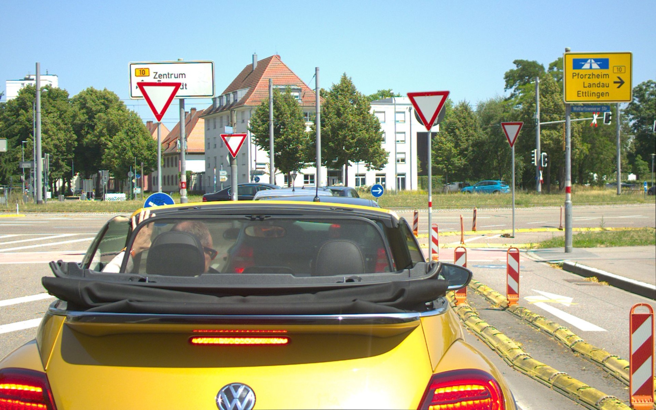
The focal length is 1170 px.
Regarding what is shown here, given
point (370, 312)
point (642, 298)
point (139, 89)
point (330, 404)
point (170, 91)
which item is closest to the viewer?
point (330, 404)

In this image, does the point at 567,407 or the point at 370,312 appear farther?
the point at 567,407

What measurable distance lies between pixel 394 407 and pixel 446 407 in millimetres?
241

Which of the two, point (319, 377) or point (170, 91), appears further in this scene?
point (170, 91)

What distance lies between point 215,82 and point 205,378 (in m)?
22.5

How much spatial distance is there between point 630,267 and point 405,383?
17.6m

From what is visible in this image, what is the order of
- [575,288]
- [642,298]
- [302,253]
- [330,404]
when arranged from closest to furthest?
[330,404], [302,253], [642,298], [575,288]

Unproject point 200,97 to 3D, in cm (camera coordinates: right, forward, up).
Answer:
(-275, 2556, 223)

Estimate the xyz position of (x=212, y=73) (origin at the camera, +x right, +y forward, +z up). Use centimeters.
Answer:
(-249, 2553, 276)

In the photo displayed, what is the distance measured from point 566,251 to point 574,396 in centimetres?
1806

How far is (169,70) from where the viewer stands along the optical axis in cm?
2541

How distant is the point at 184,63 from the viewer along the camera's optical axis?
25.5 metres

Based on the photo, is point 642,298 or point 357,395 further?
point 642,298

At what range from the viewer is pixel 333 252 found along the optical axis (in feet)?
15.2

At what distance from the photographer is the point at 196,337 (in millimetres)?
3584

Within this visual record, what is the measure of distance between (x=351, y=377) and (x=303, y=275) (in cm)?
122

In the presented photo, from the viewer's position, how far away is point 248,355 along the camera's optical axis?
348 centimetres

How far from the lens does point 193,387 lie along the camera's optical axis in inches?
132

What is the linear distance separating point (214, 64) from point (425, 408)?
74.1 ft

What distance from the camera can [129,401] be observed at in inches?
134

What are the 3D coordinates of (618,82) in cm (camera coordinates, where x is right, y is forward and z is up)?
(639, 2559, 256)

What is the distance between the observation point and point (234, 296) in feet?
12.6

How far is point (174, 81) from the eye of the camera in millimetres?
25383
